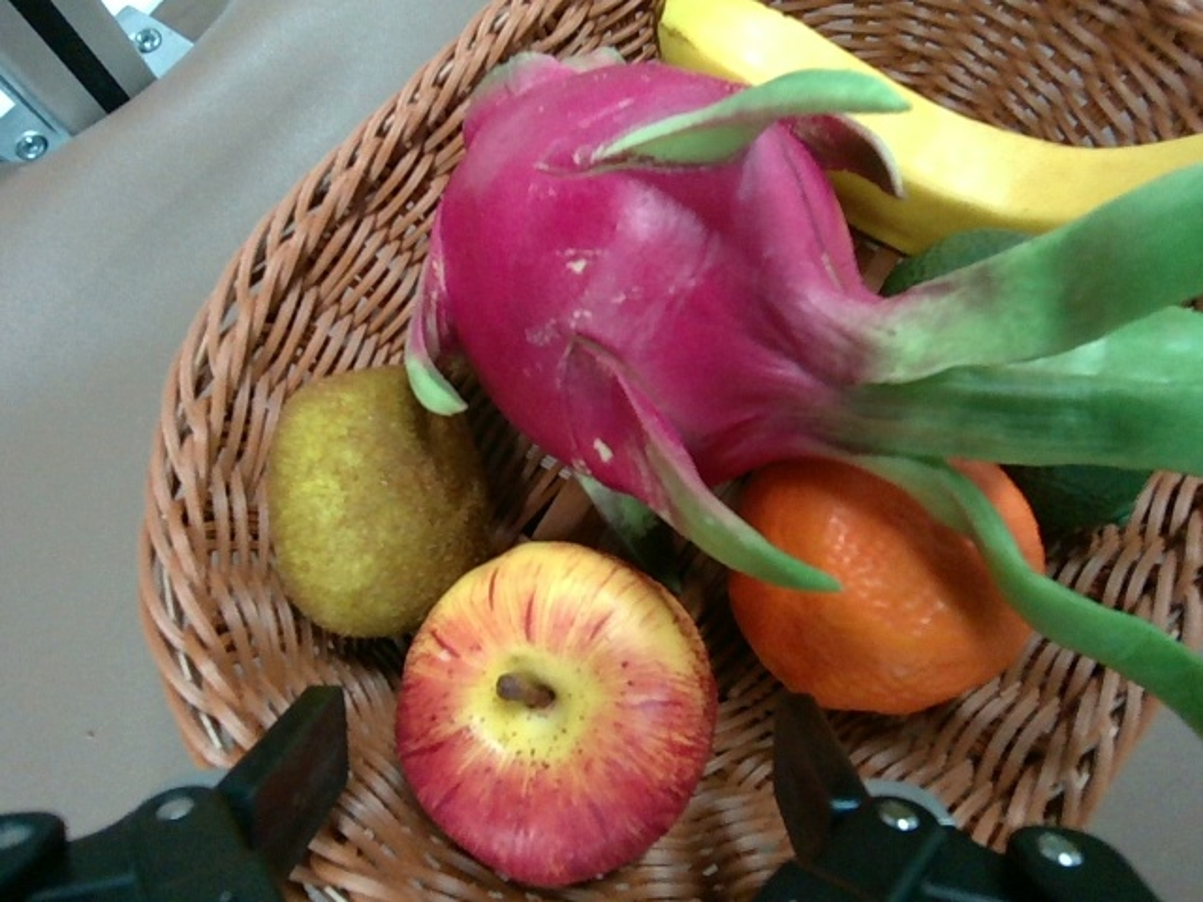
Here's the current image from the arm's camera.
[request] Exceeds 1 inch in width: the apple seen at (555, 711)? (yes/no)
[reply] yes
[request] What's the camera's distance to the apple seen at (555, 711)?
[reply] about 5.9 inches
